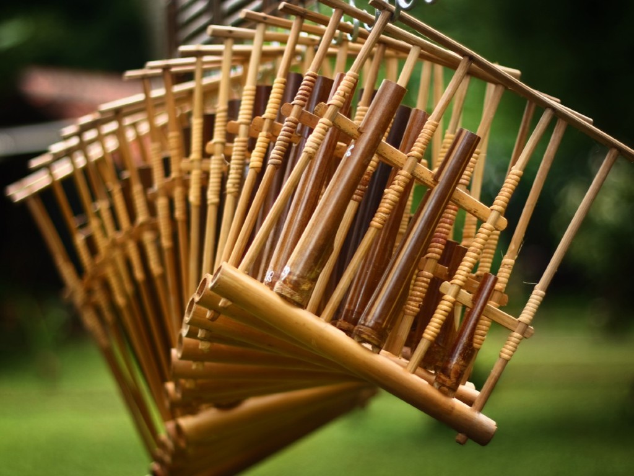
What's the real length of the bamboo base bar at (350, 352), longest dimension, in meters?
~0.240 meters.

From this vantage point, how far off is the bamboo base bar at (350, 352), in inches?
~32.6 inches.

